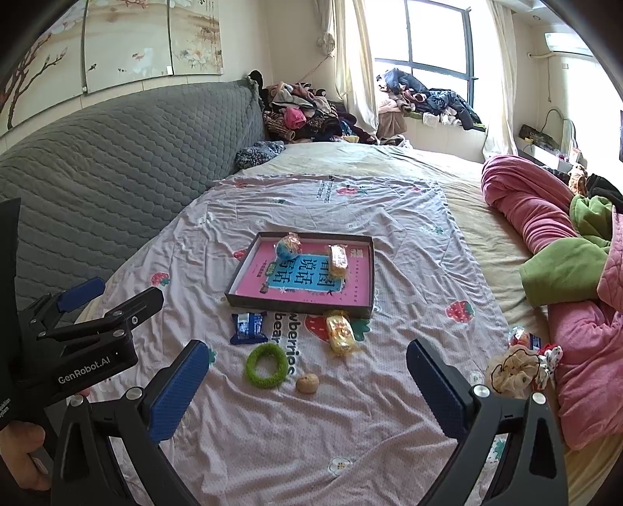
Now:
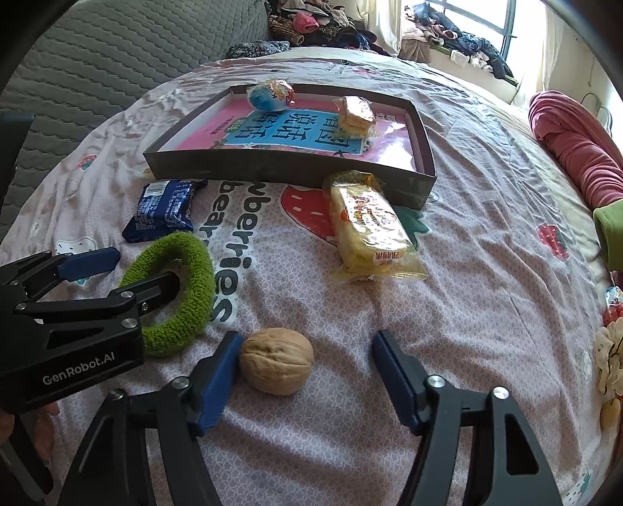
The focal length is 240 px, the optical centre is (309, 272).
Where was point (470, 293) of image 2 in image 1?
[387, 354]
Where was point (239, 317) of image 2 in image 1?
[297, 372]
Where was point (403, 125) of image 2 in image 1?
[366, 259]
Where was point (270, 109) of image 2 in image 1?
[289, 258]
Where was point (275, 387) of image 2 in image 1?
[313, 389]
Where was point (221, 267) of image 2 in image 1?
[287, 355]
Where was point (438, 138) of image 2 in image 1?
[388, 263]
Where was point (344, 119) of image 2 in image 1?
[331, 268]
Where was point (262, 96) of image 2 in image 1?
[284, 253]
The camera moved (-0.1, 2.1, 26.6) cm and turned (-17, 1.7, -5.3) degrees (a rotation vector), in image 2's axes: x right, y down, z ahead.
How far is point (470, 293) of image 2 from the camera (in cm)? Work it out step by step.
In image 1: (387, 354)
Lens distortion: too large to triangulate
Estimated depth ≈ 14.0 cm
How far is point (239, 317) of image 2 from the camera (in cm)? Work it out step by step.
In image 1: (297, 372)
Lens distortion: too large to triangulate
Estimated depth ≈ 12.9 cm
